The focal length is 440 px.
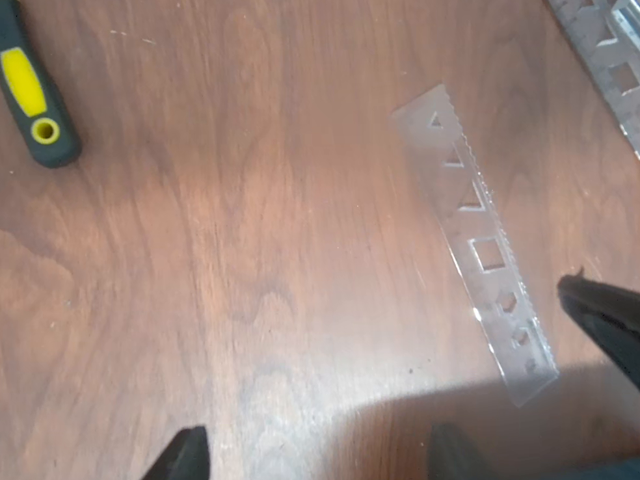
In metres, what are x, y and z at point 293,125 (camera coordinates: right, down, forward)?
(-0.012, -0.048, 0.190)

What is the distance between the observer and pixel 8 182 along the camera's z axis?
0.540 ft

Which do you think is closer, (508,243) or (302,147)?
(302,147)

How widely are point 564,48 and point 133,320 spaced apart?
0.245 metres

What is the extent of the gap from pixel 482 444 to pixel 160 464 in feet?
0.669

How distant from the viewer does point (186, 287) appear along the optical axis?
0.189 m

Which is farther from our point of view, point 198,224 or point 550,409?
point 550,409

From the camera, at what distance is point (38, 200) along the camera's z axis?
0.552 ft

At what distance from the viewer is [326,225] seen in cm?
20.2

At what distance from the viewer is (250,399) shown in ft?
0.669

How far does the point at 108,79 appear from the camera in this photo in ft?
0.550

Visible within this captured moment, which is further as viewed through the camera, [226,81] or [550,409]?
[550,409]

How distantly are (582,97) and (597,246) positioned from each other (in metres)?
0.078

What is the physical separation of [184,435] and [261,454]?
0.419 ft

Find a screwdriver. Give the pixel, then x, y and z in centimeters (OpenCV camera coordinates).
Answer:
[19, 75], at (-10.4, -5.3, 14.6)

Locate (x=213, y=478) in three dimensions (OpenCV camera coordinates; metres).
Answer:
(-0.047, 0.096, 0.204)

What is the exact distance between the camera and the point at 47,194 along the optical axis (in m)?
0.169

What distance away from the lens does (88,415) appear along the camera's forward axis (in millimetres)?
186
